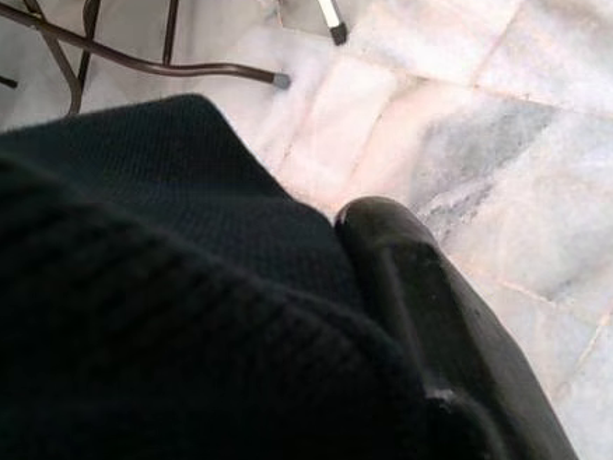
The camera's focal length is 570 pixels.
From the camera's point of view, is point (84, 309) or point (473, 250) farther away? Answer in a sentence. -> Out of point (473, 250) and point (84, 309), the one further from the camera is point (473, 250).
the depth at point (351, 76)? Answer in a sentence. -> Point (351, 76) has a depth from the camera of 97.7 cm.
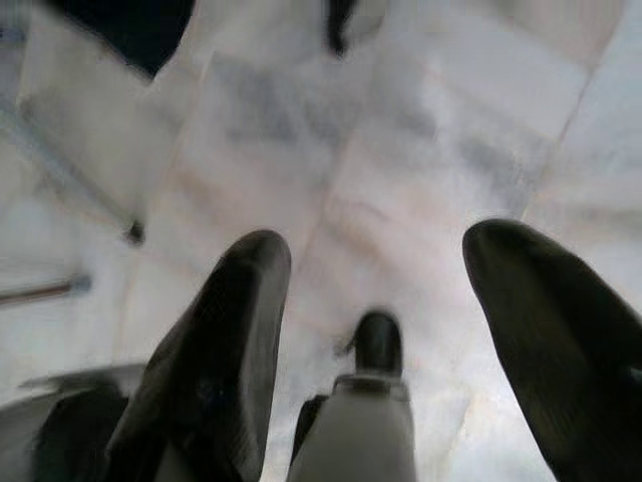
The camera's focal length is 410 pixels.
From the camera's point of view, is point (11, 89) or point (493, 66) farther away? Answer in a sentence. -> Out of point (493, 66) and point (11, 89), the one further from the camera is point (11, 89).
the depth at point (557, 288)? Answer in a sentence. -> Point (557, 288) has a depth from the camera of 6.8 cm.
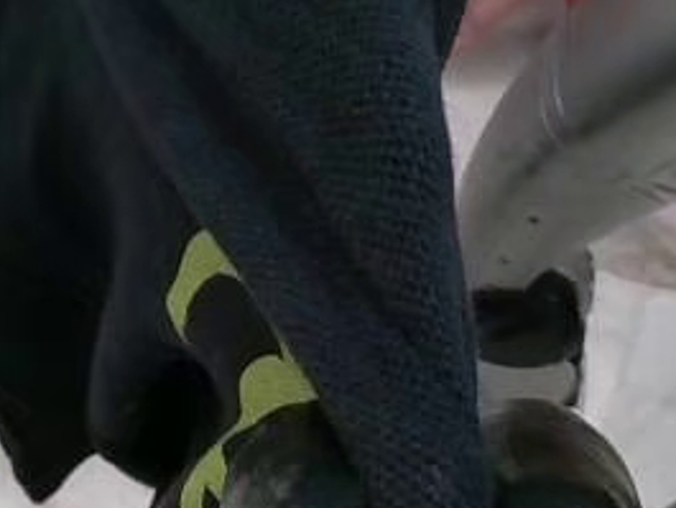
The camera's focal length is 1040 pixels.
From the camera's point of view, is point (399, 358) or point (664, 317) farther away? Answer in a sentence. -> Out of point (664, 317) and point (399, 358), the one further from the camera is point (664, 317).
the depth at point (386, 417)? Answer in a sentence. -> Point (386, 417) has a depth from the camera of 6.9 cm.
